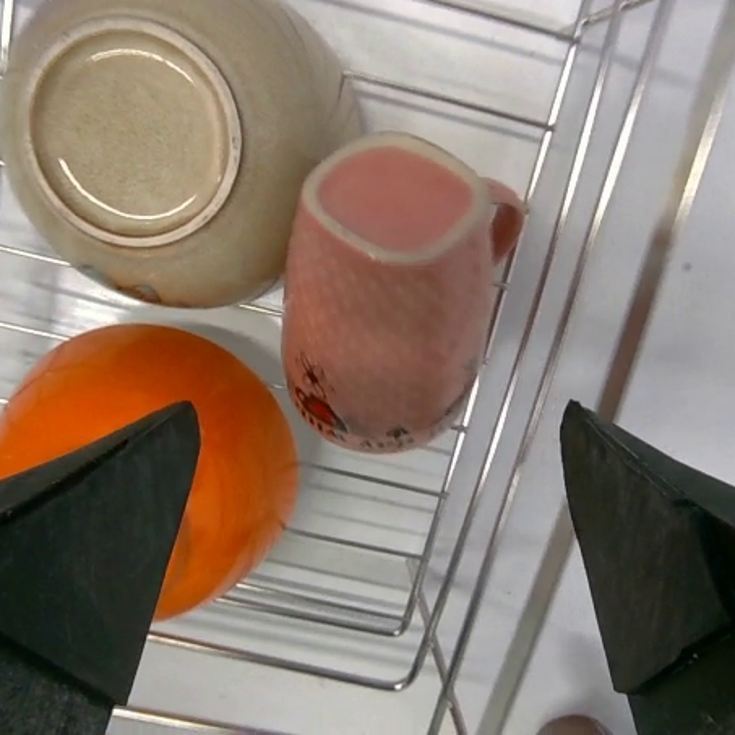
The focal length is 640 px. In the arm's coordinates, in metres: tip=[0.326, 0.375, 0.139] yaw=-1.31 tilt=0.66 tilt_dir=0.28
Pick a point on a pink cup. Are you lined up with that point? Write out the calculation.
Pink cup: pixel (386, 289)
Where the gripper would land if lowered straight down: (383, 384)
Gap right in the picture ~ 0.002 m
Gap up in the picture ~ 0.028 m
Picture right, in the arm's axes = (cos(yaw), sin(yaw)) = (cos(-1.31), sin(-1.31)) = (0.258, -0.966)
Picture up, in the arm's axes = (-sin(yaw), cos(yaw)) = (0.966, 0.258)
Move = gap right * picture right + gap up * picture up = 0.002 * (0.258, -0.966) + 0.028 * (0.966, 0.258) = (0.028, 0.005) m
New position = tip + move = (0.326, 0.375) + (0.028, 0.005) = (0.354, 0.380) m
Distance to move = sqrt(0.028**2 + 0.005**2) = 0.028 m
Lined up (within 0.02 m)? 0.028 >= 0.02, so no
